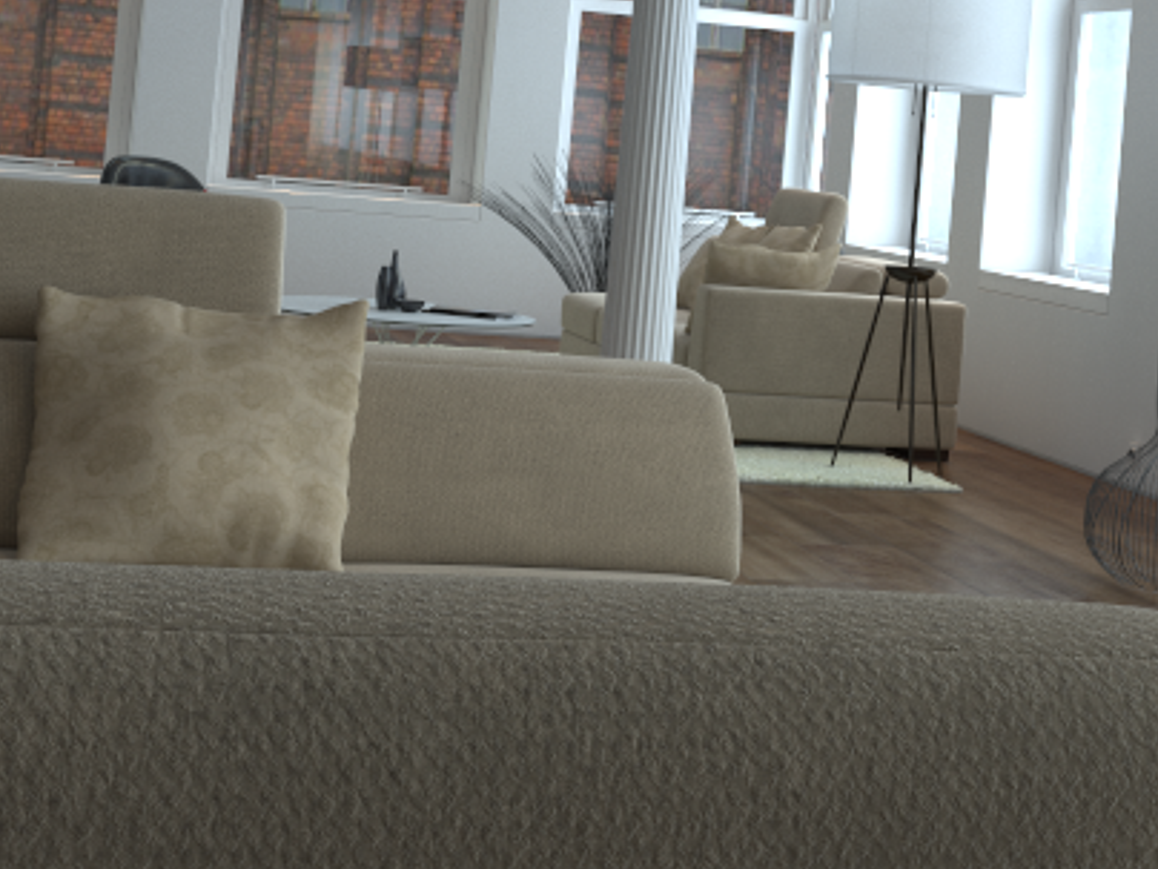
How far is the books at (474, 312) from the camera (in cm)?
929.5
